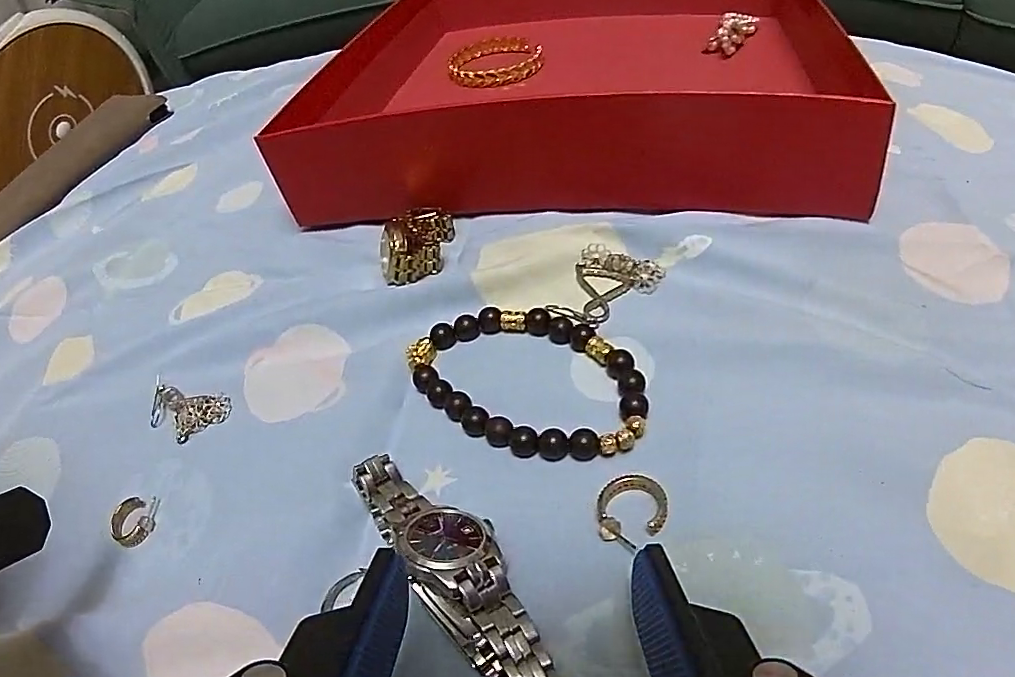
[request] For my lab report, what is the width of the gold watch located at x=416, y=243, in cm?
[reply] Approximately 2.4 centimetres.
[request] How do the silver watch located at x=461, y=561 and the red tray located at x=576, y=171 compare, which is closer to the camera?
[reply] That would be the silver watch.
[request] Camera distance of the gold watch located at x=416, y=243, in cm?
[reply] About 21.7 centimetres from the camera.
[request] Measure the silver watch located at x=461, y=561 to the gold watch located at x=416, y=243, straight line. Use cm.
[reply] ~12.4 centimetres
